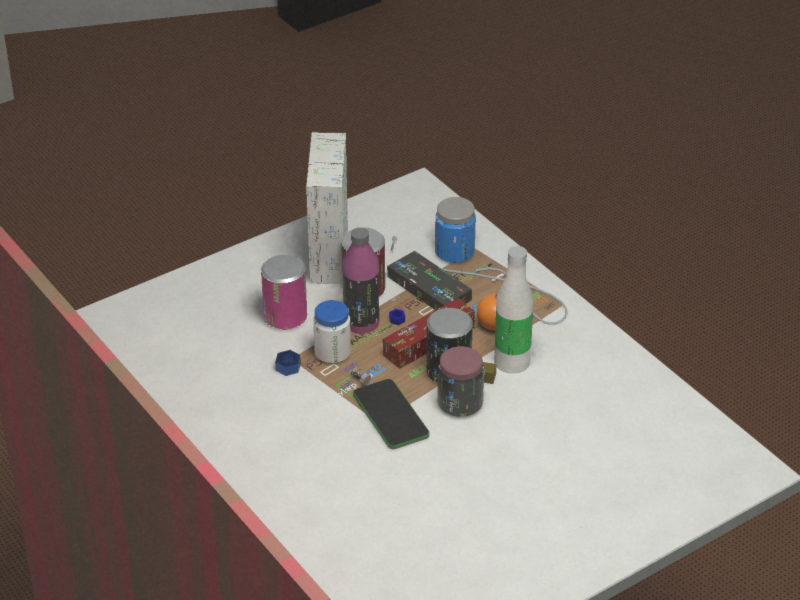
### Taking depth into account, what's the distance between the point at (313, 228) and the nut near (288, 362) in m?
0.24

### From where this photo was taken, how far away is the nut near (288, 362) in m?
3.15

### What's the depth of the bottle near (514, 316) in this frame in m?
3.05

